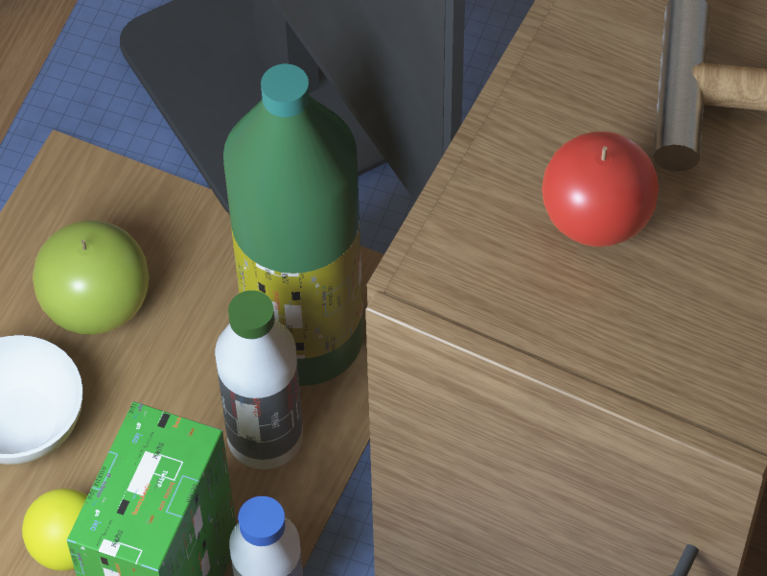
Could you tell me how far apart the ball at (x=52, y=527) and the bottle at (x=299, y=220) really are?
About 0.28 m.
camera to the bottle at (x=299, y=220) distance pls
About 1.58 m.
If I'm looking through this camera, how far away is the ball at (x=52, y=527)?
About 1.65 m.
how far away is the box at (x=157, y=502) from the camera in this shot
About 1.54 m.
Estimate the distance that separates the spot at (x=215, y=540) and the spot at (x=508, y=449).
About 0.29 m.
